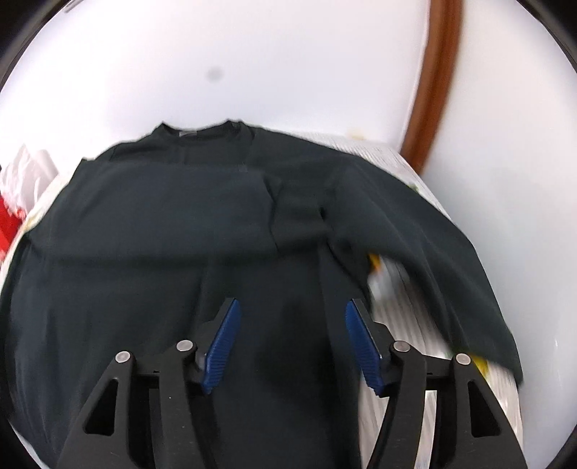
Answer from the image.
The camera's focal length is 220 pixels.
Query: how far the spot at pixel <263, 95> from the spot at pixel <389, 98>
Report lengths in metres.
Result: 0.271 meters
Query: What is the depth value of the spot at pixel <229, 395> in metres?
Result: 0.114 meters
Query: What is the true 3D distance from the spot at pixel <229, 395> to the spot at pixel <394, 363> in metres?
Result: 0.106 meters
